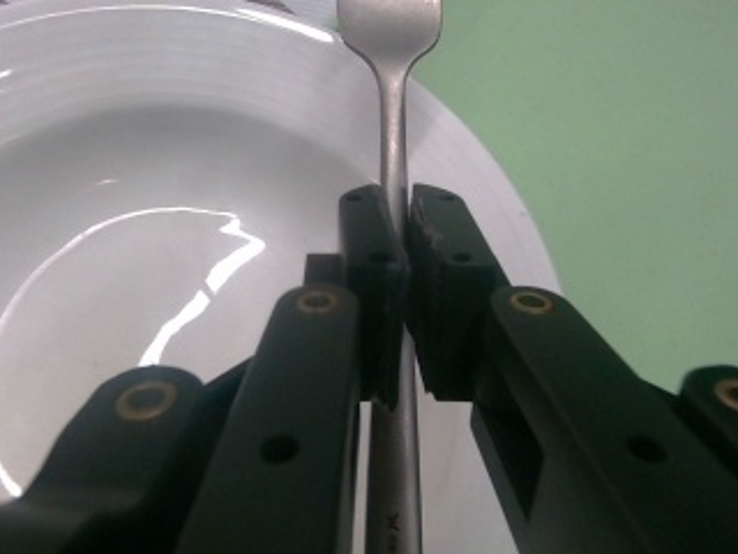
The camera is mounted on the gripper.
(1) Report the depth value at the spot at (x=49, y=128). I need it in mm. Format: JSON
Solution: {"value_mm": 134}
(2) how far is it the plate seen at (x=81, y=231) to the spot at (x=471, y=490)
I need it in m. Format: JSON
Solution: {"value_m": 0.133}
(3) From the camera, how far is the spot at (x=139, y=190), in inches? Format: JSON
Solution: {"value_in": 5.9}
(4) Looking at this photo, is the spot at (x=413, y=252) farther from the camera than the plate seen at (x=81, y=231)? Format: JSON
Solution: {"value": false}
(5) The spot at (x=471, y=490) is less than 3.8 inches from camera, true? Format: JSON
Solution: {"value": false}
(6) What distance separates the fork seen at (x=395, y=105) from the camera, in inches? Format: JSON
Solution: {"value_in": 5.1}
